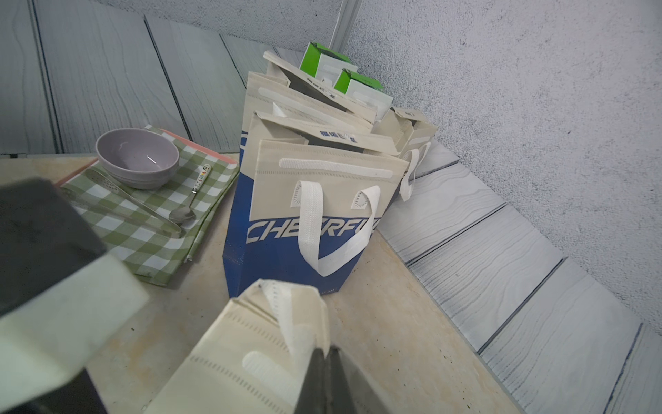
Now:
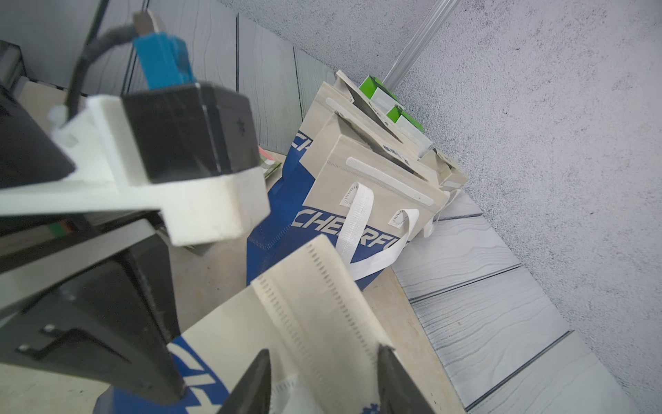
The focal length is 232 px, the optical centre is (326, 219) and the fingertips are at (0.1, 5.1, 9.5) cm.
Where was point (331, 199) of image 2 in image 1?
[279, 205]
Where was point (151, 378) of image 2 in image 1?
out of view
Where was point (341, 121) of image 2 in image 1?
[263, 121]
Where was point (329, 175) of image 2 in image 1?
[265, 184]
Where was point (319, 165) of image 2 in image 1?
[253, 176]
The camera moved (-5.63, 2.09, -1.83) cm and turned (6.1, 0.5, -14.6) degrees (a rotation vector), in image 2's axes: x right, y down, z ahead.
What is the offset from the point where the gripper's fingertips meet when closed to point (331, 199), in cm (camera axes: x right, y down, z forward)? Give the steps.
In image 1: (279, 205)
Lens distortion: small
Corrected for the turn = (279, 205) rotated by (-6.1, -0.5, 14.6) degrees = (279, 218)
Disparity in x = 279 - 331 = -52 px
Pixels from centre = 279 - 326 = -47 px
Depth = (focal length * move right - pixels from centre * move ahead) / disparity = (232 * (-5.63) - (-47) * (-1.83)) / (-52) = (-1306.16 - 86.01) / (-52) = -1392.17 / (-52) = 26.8 cm
Right of the camera ~ 0.5 cm
Down from the camera ~ -2.1 cm
From the fingertips = (right, down, depth) - fingertips = (0.5, -2.1, 26.8) - (0.1, 5.1, 9.5) = (0.4, -7.2, 17.3) cm
Would closing now pinch that exact spot? no
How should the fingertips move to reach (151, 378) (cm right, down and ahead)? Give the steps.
In image 1: out of view, so can't triangulate
Depth by eye ~ 11.4 cm
Right of the camera ~ -8.6 cm
Down from the camera ~ 7.3 cm
From the fingertips = (right, down, depth) - fingertips = (-8.6, 7.3, 11.4) - (0.1, 5.1, 9.5) = (-8.7, 2.2, 1.9) cm
Would closing now pinch that exact spot? no
